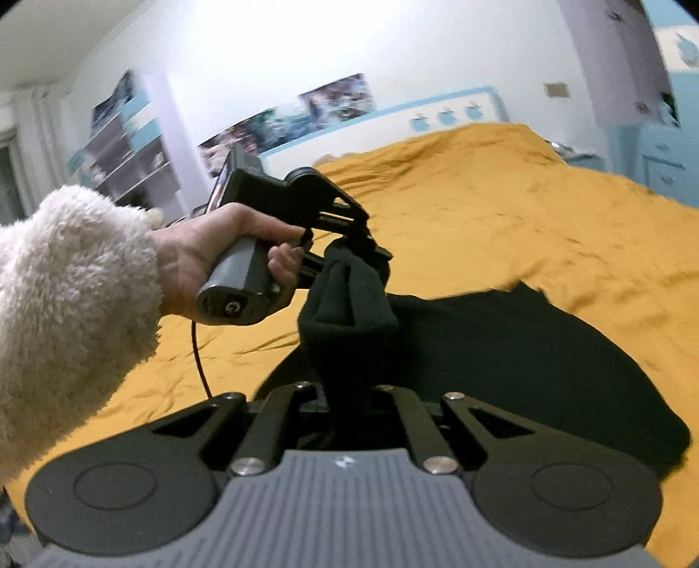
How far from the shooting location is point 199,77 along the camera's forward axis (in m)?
1.875

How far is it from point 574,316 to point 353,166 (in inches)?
60.58

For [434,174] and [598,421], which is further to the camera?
[434,174]

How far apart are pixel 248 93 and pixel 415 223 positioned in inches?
71.77

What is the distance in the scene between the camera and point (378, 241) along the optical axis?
84.4 centimetres

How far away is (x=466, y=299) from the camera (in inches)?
15.86

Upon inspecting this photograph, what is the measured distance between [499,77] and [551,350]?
2053 mm

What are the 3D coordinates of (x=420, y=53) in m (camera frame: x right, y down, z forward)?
(0.464, -1.520, 1.579)

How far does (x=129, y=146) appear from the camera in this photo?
6.424 ft

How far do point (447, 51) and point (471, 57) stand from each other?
0.155 meters

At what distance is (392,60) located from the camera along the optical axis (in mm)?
1642

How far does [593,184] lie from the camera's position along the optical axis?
26.95 inches

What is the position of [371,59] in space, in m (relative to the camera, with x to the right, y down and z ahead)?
(0.157, -1.508, 1.662)

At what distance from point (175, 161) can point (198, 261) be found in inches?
91.69

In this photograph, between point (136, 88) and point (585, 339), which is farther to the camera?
point (136, 88)

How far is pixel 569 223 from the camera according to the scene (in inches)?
20.64

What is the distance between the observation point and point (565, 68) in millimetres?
1354

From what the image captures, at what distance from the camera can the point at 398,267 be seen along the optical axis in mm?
635

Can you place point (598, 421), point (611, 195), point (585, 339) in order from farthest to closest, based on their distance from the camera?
1. point (611, 195)
2. point (585, 339)
3. point (598, 421)

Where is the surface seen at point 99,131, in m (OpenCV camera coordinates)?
(-2.097, -1.418, 1.914)

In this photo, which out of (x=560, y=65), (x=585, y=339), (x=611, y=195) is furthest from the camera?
(x=560, y=65)

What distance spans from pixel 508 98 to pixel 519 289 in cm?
190.3
